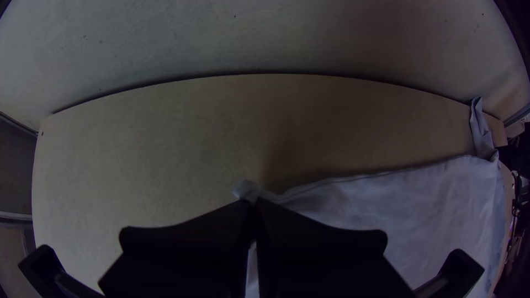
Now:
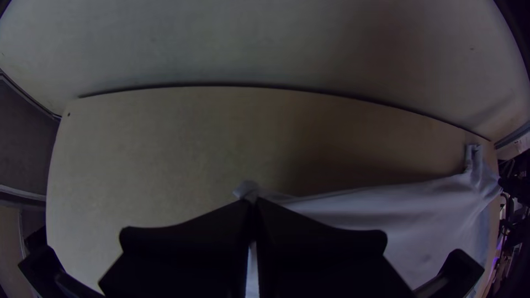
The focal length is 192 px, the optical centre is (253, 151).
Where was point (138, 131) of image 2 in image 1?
[96, 145]
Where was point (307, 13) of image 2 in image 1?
out of view
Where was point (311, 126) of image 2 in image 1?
[297, 118]
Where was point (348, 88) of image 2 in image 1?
[343, 65]
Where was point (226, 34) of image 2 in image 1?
[171, 15]
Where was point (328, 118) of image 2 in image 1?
[320, 104]
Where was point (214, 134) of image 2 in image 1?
[172, 142]
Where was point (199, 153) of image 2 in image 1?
[156, 166]
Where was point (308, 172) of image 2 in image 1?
[296, 180]
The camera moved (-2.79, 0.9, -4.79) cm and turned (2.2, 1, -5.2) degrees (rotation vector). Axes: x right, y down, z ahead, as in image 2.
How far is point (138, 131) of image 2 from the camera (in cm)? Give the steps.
Same point in image 1: (96, 145)
Lens distortion: too large to triangulate
Estimated depth ≈ 18.9 cm
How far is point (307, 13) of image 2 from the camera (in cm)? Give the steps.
Same point in image 1: out of view, so can't triangulate
Estimated depth ≈ 12.6 cm
